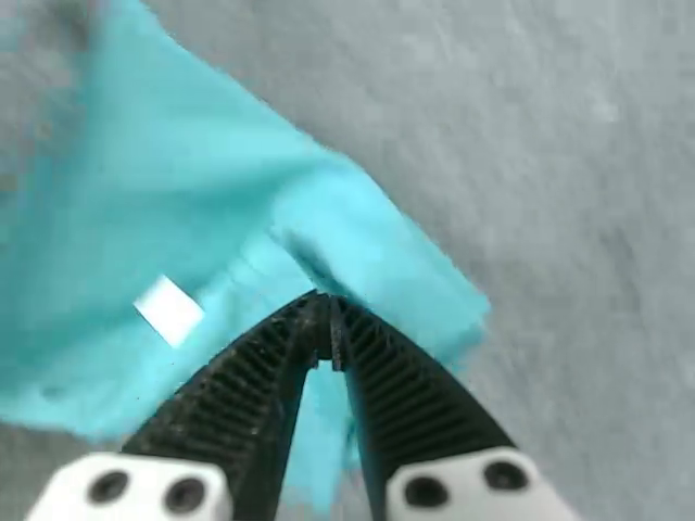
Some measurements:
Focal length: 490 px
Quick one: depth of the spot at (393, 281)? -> 205 mm
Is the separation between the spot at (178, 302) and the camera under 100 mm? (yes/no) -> no
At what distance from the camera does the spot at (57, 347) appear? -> 196 mm
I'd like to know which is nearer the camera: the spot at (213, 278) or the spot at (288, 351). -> the spot at (288, 351)
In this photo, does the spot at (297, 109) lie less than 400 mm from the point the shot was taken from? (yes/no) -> yes
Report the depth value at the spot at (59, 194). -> 191 mm
